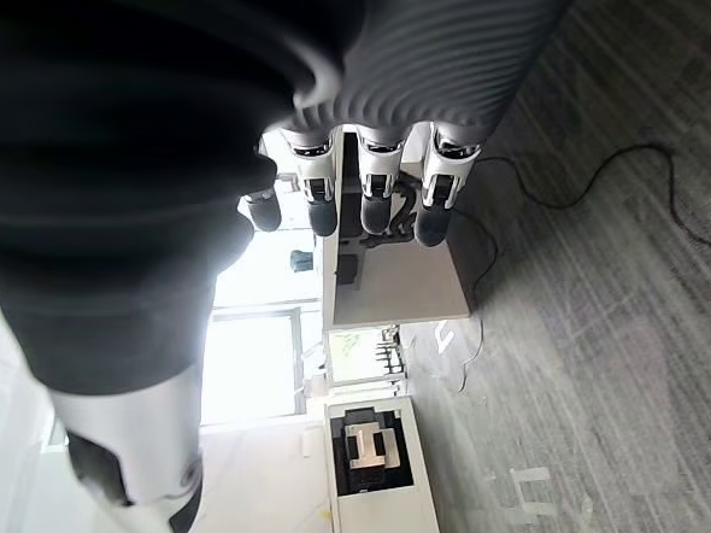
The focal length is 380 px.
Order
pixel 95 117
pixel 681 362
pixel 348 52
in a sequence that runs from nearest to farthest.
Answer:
pixel 95 117, pixel 348 52, pixel 681 362

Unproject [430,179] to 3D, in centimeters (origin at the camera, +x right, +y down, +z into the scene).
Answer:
(3.2, -3.7, 16.3)

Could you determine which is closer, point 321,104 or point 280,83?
point 280,83

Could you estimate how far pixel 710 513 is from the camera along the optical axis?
0.683 m

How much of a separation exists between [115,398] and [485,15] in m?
0.092

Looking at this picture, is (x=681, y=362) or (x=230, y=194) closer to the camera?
(x=230, y=194)

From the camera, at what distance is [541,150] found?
111.8 cm

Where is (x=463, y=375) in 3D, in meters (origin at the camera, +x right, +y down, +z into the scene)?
(0.488, 0.496, 1.721)

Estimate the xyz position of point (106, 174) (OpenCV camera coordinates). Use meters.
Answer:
(-0.032, -0.012, 0.048)

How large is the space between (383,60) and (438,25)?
0.011 m

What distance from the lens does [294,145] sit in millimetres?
133

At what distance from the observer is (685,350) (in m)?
0.737

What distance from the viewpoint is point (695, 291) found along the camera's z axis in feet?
2.352

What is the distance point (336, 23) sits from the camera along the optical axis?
0.209 feet

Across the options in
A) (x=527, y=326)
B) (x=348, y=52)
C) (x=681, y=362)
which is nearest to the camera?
(x=348, y=52)

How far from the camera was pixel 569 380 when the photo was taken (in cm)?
104.6

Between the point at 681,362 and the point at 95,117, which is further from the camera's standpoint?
the point at 681,362

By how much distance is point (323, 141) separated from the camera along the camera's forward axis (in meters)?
0.130

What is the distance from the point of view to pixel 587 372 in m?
0.981

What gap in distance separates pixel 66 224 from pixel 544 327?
4.140 ft

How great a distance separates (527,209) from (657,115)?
0.448 metres

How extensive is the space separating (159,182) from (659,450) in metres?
1.057

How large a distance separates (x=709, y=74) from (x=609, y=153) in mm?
227
